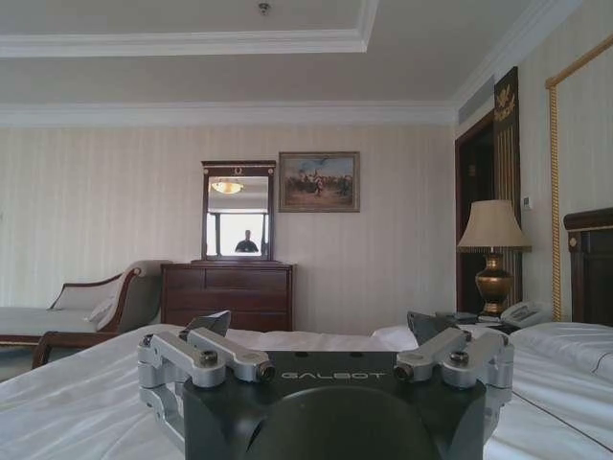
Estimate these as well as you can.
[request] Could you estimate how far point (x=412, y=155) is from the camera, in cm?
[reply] Around 374.0 centimetres
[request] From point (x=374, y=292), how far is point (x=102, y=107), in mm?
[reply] Around 3304 millimetres
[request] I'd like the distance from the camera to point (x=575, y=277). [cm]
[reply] Around 184.3 centimetres
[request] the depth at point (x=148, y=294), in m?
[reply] Around 3.352 metres
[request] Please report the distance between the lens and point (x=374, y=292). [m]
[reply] Around 3.671 metres
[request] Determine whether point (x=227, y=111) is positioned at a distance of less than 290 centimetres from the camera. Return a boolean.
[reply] False
